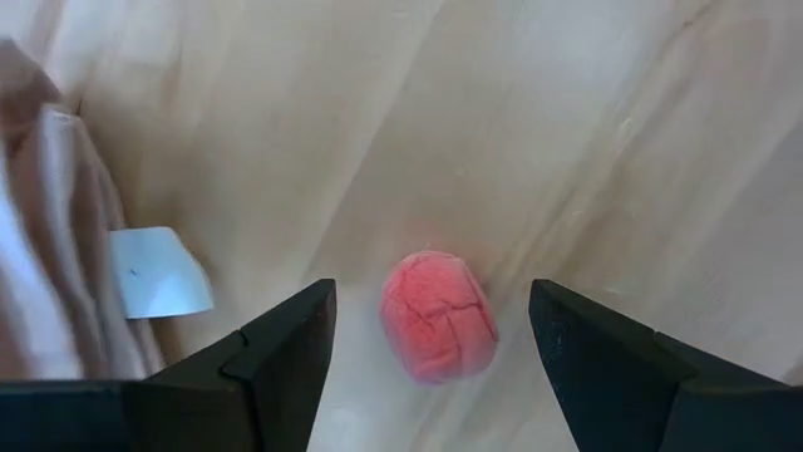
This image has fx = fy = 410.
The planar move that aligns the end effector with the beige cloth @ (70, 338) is 9.9 cm left and 0.8 cm down.
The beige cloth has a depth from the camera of 10.7 cm.
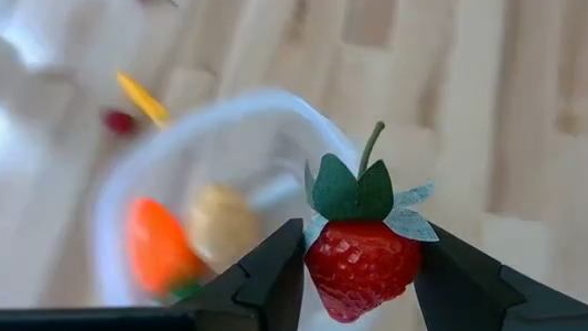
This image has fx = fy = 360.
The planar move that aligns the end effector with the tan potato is 7.6 cm left and 5.4 cm down.
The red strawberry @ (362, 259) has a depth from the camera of 8.6 cm.
